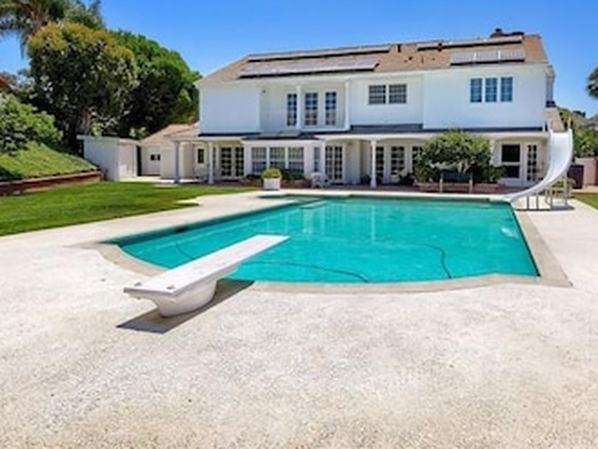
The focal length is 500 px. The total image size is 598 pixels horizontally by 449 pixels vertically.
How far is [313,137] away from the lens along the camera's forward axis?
91.7 ft

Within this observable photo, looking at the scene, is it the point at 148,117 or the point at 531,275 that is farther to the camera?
the point at 148,117

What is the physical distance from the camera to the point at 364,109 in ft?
93.3

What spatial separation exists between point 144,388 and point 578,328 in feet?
14.1

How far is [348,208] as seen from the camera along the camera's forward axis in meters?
19.2

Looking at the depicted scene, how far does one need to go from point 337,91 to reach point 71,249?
2208 cm

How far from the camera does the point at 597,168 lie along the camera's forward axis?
29706 mm

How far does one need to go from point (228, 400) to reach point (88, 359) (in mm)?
1569

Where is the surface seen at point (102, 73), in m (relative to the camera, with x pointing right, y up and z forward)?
(-11.60, 8.97, 29.23)

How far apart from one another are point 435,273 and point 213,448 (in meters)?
6.76

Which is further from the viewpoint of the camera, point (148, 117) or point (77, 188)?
point (148, 117)

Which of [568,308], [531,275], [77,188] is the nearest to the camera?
[568,308]

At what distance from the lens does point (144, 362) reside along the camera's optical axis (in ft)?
14.9

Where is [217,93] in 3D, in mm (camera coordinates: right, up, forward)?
(-5126, 8252, 30929)

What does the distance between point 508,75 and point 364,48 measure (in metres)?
10.6

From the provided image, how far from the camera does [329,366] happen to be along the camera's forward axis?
14.5 feet

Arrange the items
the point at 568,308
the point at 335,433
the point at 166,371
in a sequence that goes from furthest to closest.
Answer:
the point at 568,308, the point at 166,371, the point at 335,433

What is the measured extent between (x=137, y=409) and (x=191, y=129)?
31981 mm

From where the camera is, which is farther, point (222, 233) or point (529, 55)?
point (529, 55)

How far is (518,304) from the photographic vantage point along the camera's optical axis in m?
6.07

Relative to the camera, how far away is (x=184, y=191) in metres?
23.2

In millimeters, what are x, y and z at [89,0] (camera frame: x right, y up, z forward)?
(-15696, 16835, 36732)

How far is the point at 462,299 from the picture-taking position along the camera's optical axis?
6310 millimetres
